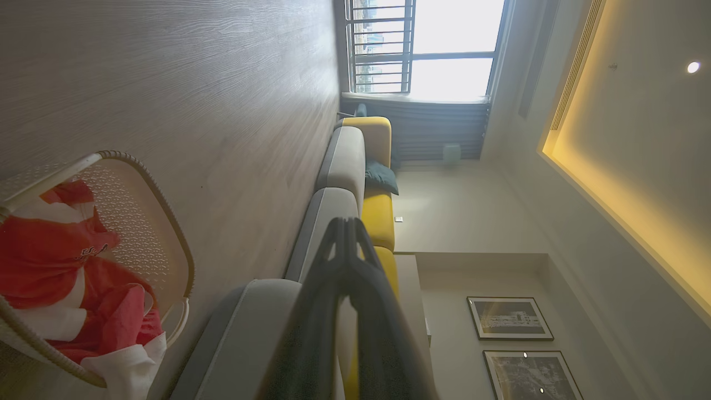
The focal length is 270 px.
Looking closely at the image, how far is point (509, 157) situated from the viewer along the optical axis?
3.678m

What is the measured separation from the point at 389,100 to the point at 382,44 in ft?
2.360

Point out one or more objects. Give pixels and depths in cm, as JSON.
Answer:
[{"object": "basket", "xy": [166, 222], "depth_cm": 46.2}]

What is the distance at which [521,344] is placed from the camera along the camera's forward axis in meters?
2.142

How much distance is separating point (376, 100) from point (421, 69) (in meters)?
0.727

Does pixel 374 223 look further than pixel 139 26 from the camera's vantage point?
Yes

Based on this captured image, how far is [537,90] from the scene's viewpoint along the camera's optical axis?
3.222 metres

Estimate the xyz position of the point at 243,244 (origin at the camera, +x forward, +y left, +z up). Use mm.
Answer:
(1024, 413, -196)

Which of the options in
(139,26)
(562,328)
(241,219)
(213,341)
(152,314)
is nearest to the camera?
(152,314)

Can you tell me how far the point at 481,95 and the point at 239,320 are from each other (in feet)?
12.976

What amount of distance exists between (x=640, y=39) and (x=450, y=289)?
283.3cm

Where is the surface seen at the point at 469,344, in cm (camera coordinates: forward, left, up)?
(217.1, -94.1, -123.3)

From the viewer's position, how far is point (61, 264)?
0.352 metres

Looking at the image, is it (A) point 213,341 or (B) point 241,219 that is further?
(B) point 241,219

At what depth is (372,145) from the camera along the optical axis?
308.8 cm

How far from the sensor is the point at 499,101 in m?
3.527

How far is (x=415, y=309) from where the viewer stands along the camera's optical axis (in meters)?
2.091

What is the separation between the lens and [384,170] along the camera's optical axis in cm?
305.7
